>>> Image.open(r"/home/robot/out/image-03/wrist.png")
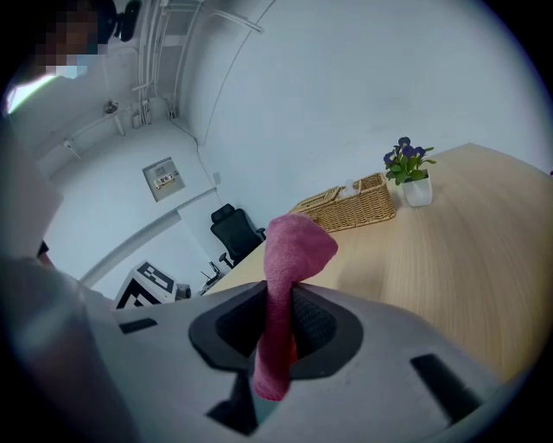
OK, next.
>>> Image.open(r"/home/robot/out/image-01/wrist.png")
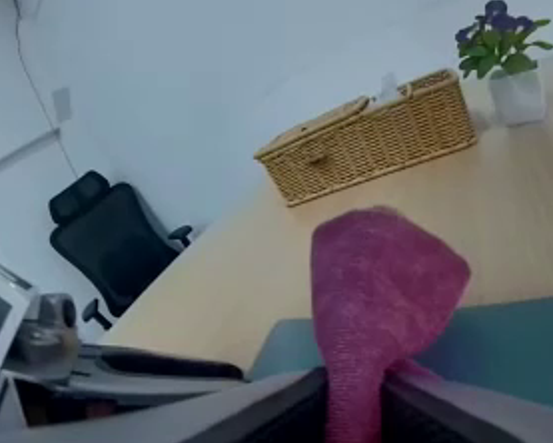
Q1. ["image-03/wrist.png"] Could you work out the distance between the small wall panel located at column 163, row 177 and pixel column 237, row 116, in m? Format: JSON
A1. {"result_m": 1.46}

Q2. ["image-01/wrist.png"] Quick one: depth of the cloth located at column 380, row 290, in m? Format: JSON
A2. {"result_m": 0.10}

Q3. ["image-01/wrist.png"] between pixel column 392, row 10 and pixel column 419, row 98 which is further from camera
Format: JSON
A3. {"result": "pixel column 392, row 10"}

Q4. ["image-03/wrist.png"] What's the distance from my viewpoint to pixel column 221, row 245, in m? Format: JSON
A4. {"result_m": 1.92}

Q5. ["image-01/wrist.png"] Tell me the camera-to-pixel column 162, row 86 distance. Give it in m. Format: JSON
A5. {"result_m": 1.26}

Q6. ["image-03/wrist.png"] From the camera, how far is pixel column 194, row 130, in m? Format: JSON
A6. {"result_m": 1.71}

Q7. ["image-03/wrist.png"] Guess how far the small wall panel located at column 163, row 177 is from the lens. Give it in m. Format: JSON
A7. {"result_m": 1.53}

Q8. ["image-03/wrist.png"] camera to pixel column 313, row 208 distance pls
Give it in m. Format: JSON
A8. {"result_m": 0.37}

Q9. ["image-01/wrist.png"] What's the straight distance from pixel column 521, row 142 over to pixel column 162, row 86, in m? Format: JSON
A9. {"result_m": 1.36}

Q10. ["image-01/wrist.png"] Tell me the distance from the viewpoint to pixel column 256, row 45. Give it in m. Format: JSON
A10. {"result_m": 0.94}

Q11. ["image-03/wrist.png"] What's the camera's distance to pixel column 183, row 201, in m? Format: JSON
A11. {"result_m": 1.68}

